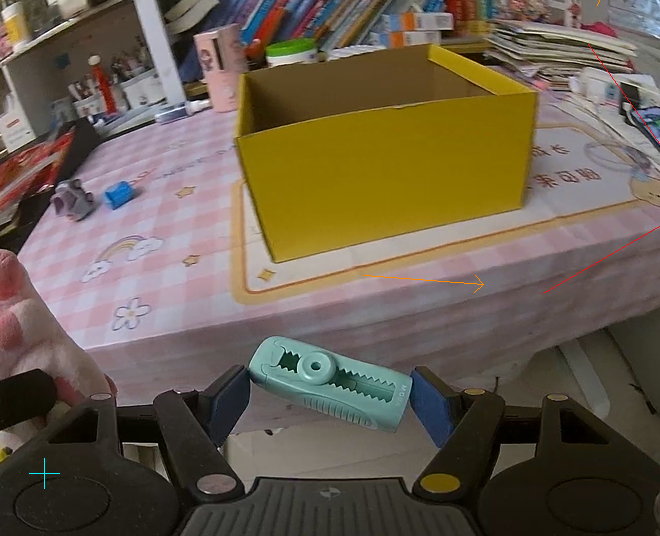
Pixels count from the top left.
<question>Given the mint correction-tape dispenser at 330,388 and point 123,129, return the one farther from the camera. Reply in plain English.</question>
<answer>Point 123,129 is the more distant one.</answer>
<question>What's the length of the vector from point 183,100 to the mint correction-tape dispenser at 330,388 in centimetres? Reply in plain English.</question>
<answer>Straight line: 77.2 centimeters.</answer>
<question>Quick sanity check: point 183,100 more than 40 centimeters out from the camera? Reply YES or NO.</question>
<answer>YES</answer>
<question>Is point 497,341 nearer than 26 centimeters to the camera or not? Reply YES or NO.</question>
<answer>NO</answer>
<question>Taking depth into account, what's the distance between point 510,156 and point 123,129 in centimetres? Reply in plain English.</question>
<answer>Looks like 84.4 centimeters.</answer>
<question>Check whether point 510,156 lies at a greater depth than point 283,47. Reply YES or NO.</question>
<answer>NO</answer>
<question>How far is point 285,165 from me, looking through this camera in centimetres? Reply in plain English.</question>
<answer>It's about 26.7 centimeters away.</answer>
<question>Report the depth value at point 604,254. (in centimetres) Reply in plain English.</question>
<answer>30.8 centimeters from the camera.</answer>
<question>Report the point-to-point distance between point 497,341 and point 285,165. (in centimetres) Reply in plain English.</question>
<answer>Roughly 27.3 centimeters.</answer>
